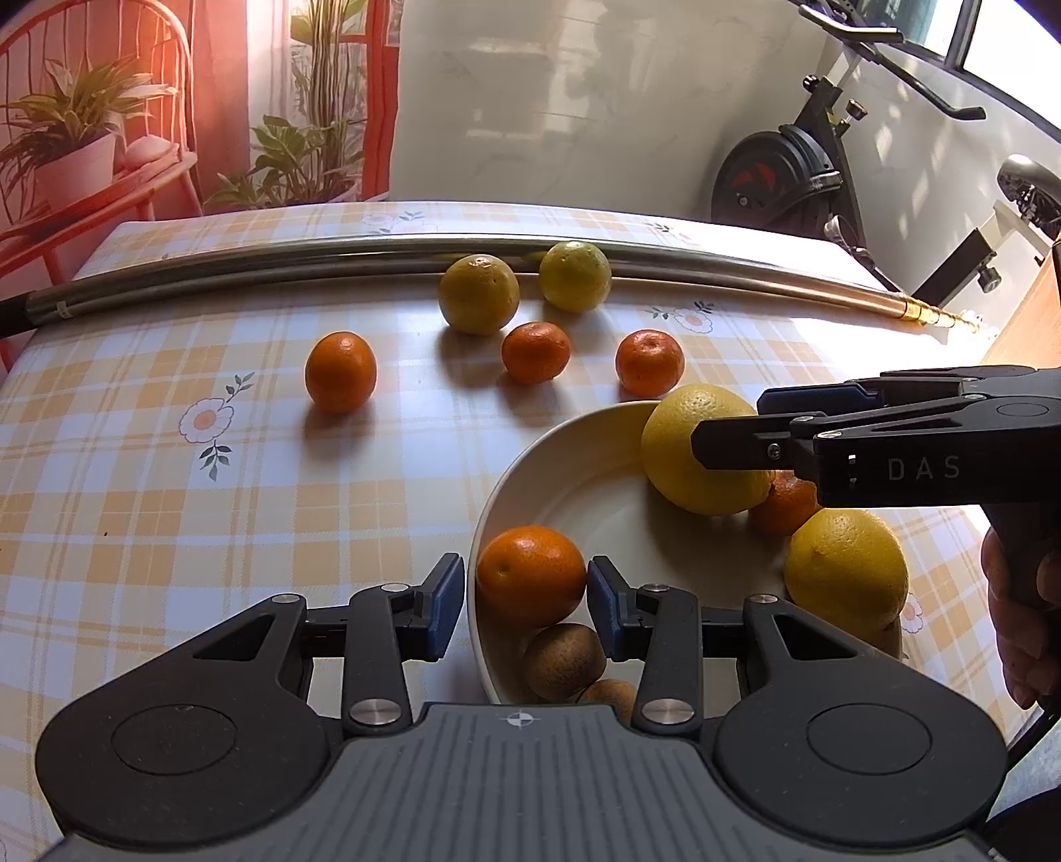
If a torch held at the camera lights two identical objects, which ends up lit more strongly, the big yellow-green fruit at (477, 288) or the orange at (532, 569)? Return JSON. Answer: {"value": "the orange"}
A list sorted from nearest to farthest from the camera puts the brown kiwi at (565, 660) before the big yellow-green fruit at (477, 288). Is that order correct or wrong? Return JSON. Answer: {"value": "correct"}
